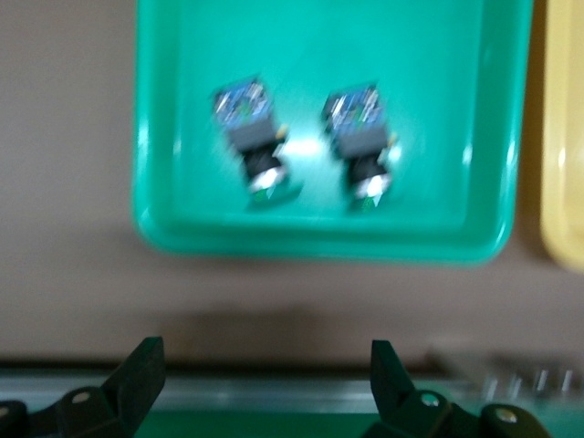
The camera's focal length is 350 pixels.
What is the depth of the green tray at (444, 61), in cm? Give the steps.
Real size ≈ 25.1 cm
Edge pixels: (137, 121), (521, 132)
Apparent size = √((521 − 137)² + (132 − 121)²) = 384 px
Depth = focal length × real size ÷ apparent size = 350 × 25.1 ÷ 384 = 22.9 cm
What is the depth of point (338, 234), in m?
0.24
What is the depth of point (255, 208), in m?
0.25
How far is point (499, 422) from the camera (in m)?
0.09
